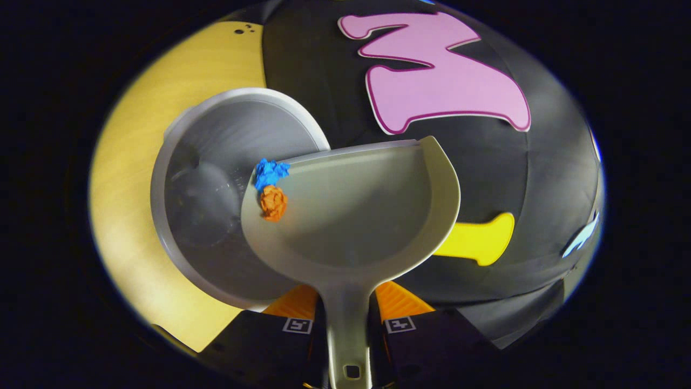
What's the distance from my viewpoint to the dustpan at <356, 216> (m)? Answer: roughly 0.166 m
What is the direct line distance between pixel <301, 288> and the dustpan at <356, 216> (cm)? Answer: roughly 9.0 cm
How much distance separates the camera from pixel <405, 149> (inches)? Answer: roughly 7.1 in
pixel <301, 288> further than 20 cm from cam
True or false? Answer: false
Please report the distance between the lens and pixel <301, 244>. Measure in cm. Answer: roughly 15.8 cm
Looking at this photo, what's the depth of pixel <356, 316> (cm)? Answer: roughly 8.3 cm
